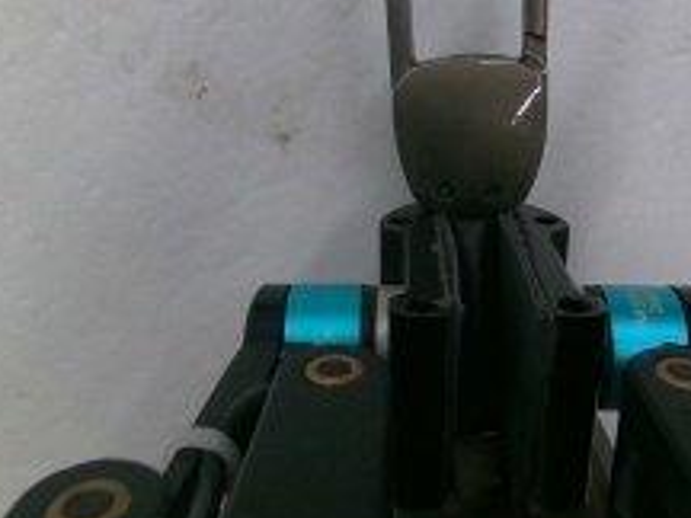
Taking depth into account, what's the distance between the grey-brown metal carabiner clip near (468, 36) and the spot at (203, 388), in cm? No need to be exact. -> about 7 centimetres
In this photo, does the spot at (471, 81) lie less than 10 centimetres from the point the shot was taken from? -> yes
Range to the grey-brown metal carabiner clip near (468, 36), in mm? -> about 109 millimetres
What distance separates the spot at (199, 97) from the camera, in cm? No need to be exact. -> about 11 centimetres
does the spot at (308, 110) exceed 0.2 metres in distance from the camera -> no
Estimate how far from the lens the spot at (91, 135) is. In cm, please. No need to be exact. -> about 11 centimetres
